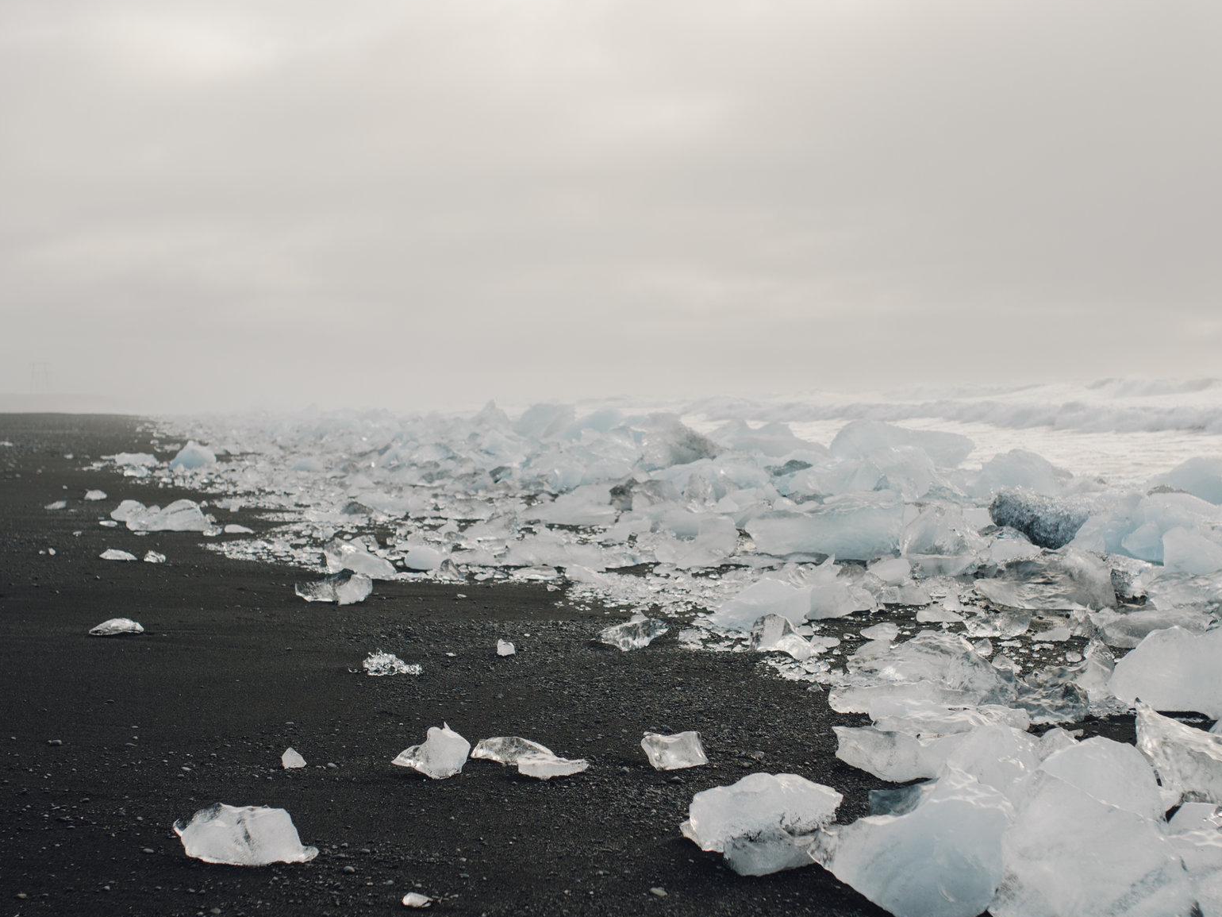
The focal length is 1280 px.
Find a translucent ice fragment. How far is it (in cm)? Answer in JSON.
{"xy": [927, 854], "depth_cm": 356.4}
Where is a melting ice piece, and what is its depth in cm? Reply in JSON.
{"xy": [760, 821], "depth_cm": 385.8}
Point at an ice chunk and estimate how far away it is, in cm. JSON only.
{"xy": [1096, 874], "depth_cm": 354.1}
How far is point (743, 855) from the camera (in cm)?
376.3
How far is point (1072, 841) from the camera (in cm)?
362.5
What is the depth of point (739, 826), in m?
3.854
